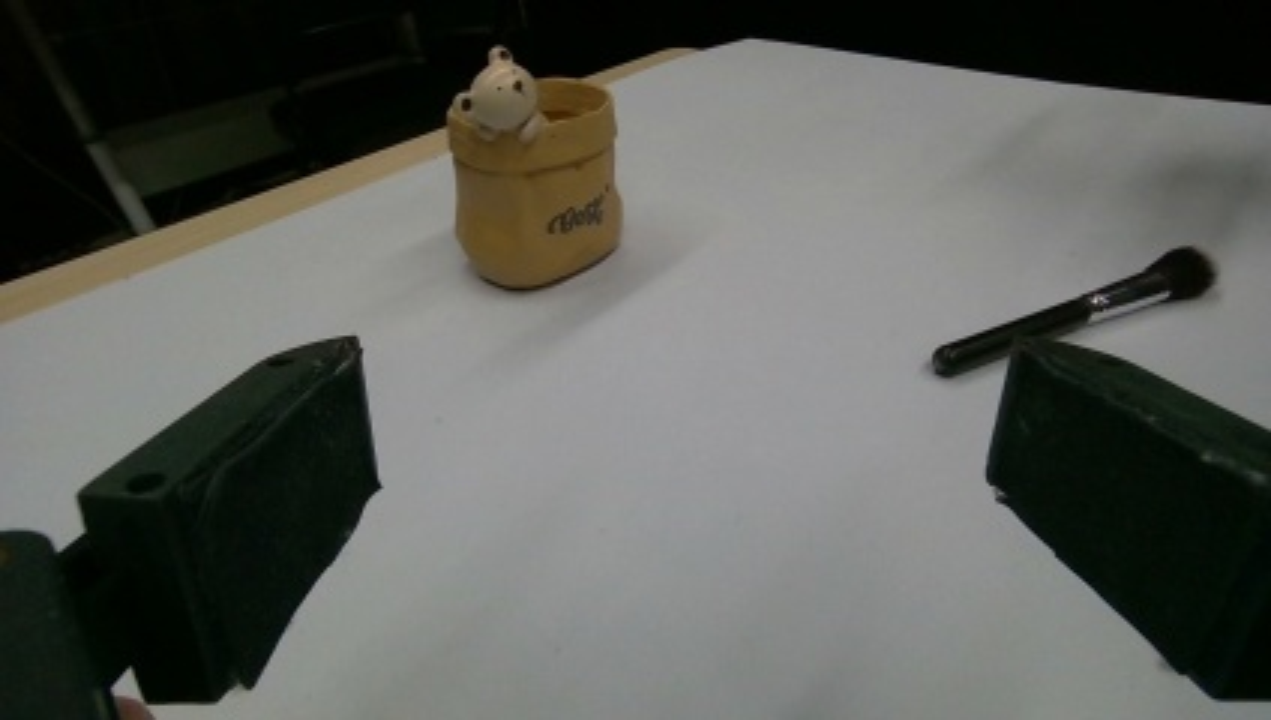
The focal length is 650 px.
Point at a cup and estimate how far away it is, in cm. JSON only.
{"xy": [538, 181], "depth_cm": 28.3}
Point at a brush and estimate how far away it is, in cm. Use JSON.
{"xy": [1074, 310], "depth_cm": 26.6}
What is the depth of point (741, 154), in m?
0.44
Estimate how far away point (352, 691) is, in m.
0.16
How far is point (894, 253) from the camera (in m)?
0.33
